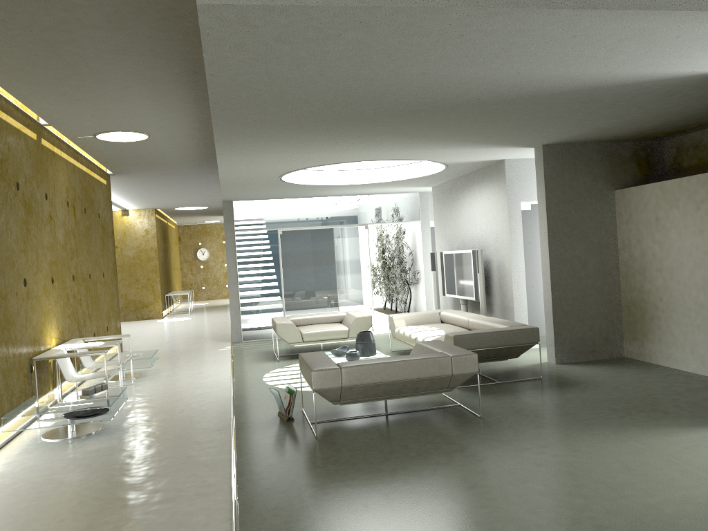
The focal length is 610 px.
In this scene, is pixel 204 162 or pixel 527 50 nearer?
pixel 527 50

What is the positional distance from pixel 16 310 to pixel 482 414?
460 centimetres

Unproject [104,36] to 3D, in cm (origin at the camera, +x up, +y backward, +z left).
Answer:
(175, -468, 191)

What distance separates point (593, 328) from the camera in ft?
25.1

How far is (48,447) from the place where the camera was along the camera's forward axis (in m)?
5.37

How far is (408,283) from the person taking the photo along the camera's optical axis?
42.7 ft

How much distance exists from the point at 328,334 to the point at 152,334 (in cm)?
651

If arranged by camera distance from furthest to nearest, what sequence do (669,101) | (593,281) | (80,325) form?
1. (80,325)
2. (593,281)
3. (669,101)

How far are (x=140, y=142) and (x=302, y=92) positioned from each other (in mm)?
5048

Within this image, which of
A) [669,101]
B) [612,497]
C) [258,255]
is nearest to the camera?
[612,497]

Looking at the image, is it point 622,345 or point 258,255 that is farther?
point 258,255

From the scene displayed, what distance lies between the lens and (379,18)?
3126 mm

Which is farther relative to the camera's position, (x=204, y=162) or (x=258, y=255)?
(x=258, y=255)

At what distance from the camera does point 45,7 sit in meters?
4.11

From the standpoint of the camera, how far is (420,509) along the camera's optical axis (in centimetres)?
357

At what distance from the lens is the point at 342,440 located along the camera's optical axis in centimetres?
502

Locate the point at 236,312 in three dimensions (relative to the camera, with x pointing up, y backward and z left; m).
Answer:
(-0.89, -11.72, 2.24)

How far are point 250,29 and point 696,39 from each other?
8.99ft

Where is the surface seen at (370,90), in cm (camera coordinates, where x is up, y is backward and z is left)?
(128, -450, -12)

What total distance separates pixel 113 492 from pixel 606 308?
602 cm

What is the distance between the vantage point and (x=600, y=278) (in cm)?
766

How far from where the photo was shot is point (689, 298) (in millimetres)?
6561

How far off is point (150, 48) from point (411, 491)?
395cm
